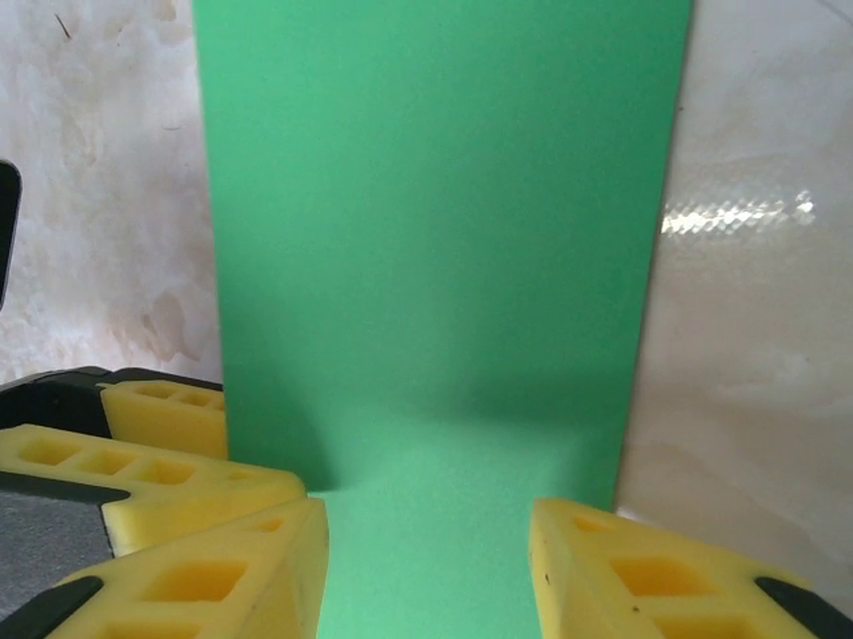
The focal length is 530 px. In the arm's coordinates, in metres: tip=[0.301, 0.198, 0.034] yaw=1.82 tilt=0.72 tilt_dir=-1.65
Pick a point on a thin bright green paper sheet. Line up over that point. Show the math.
Thin bright green paper sheet: pixel (436, 169)
Where the gripper would land: (483, 484)
Offset right in the image ≈ -0.012 m
Offset up in the image ≈ 0.062 m
Image right, in the arm's axes = (cos(yaw), sin(yaw)) = (cos(1.82), sin(1.82)) = (-0.247, 0.969)
Image up, in the arm's axes = (-sin(yaw), cos(yaw)) = (-0.969, -0.247)
Move = offset right · image right + offset up · image up = -0.012 · (-0.247, 0.969) + 0.062 · (-0.969, -0.247) = (-0.057, -0.027) m
Target = tip + move = (0.301, 0.198) + (-0.057, -0.027) = (0.244, 0.171) m
Length of the move = √((-0.057)² + (-0.027)²) = 0.063 m
Lined up before moving (within 0.02 m)? 0.063 ≥ 0.02, so no
